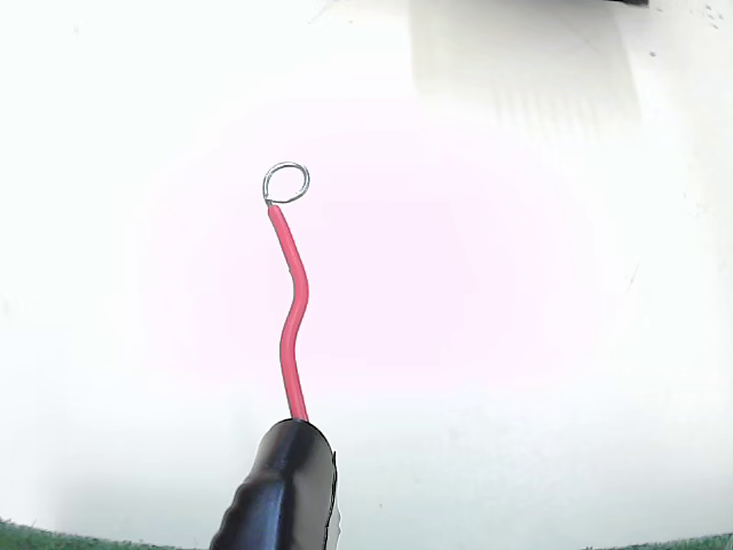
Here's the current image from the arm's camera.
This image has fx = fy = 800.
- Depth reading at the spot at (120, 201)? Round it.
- 10 inches
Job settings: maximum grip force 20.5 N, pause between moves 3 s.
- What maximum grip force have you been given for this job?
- 20.5 N
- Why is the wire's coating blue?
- The wire's coating is pinkish-red, not blue.
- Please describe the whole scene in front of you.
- A dark, glossy rounded tip comes up from the bottom of the view, with a slightly bent pinkish-red wire extending from it and ending in a silver loop. Behind it is a bright, mostly bare white surface with a faint beige patch near the top right. Some green textured material shows along the bottom edge.
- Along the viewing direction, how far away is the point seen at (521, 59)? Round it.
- 12 inches
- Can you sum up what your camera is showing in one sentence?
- A black tool or gripper tip holds a pinkish-red wire with a bare metal loop at its end, over a bright white surface.
